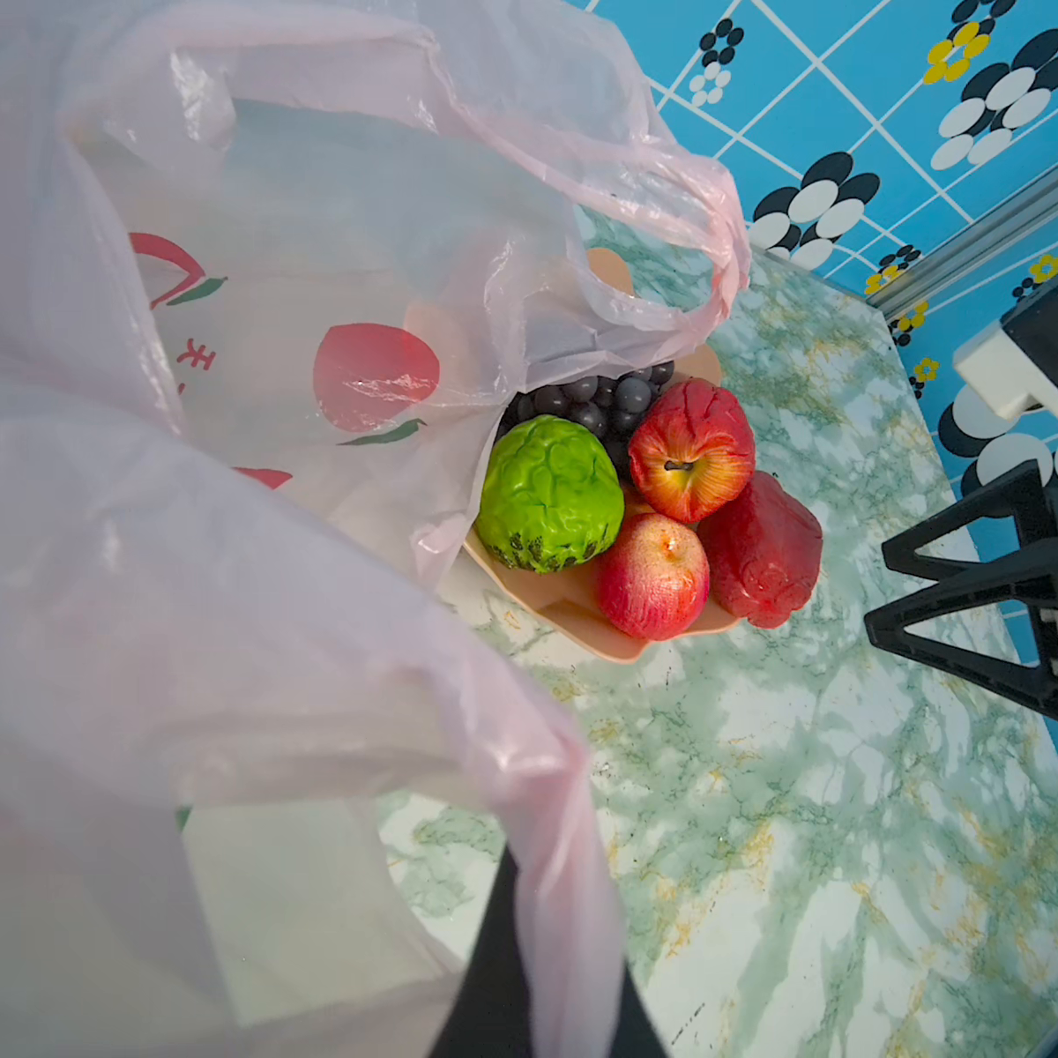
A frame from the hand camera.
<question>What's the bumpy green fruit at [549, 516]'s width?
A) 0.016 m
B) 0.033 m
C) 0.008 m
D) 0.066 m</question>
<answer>D)</answer>
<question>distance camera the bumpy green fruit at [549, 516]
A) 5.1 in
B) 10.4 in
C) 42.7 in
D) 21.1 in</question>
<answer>B)</answer>
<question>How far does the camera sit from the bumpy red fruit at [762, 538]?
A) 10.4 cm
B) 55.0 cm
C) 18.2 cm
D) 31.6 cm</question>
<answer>D)</answer>
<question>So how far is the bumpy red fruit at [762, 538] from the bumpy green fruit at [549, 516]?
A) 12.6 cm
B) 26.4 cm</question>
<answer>A)</answer>
